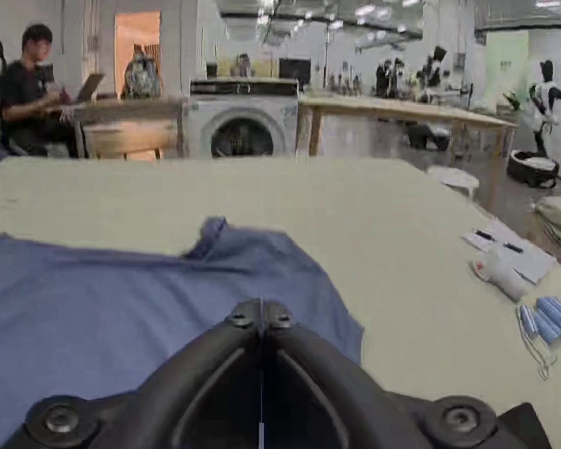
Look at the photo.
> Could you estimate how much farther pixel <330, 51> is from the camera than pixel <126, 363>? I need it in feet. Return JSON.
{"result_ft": 22.0}
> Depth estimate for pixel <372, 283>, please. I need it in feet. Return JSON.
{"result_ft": 1.5}
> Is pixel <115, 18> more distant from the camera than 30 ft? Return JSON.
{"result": false}
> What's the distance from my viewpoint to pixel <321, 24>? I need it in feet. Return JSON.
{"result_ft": 21.8}
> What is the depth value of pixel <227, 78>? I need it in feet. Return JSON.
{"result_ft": 4.4}
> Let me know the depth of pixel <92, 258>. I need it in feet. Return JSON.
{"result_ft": 1.4}
